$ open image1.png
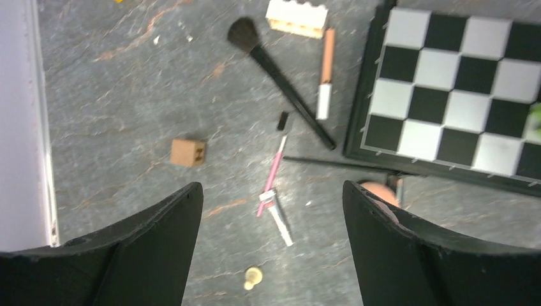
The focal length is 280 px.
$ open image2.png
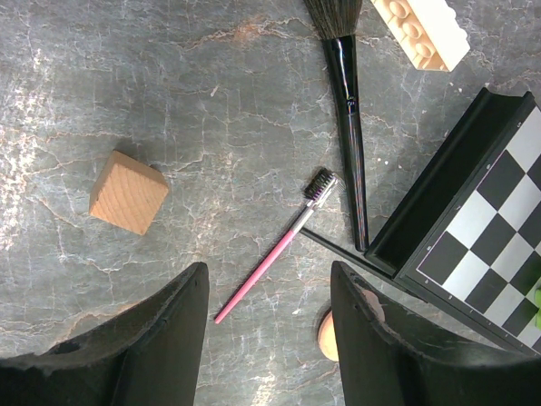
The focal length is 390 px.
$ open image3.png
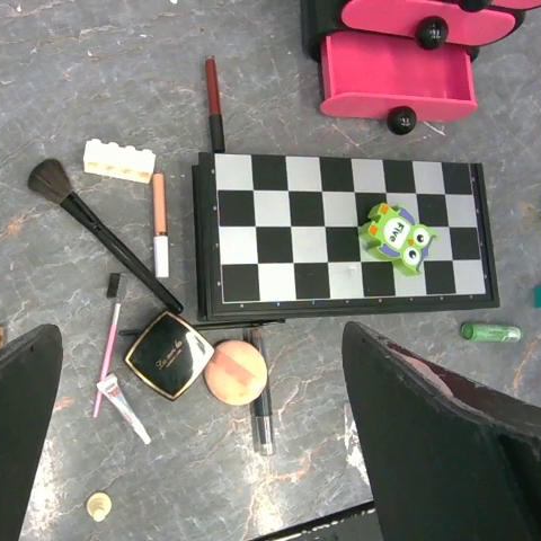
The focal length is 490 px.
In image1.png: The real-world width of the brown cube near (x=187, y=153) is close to 0.041 m.
